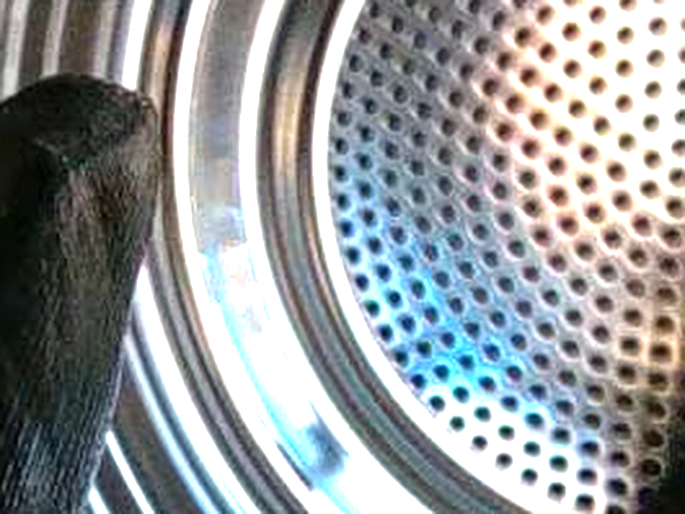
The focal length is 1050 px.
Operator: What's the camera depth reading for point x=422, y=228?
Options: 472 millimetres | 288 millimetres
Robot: 472 millimetres
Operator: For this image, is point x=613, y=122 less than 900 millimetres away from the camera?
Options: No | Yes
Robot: Yes
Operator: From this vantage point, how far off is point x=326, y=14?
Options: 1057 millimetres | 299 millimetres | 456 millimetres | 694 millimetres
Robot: 456 millimetres
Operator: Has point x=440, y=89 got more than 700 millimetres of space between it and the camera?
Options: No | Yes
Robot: No
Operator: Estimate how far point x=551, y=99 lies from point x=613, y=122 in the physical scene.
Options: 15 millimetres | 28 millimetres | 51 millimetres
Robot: 28 millimetres
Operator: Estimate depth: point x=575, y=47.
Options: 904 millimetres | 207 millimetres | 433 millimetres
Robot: 433 millimetres
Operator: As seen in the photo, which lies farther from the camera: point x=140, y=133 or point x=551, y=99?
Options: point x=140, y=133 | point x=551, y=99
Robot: point x=551, y=99
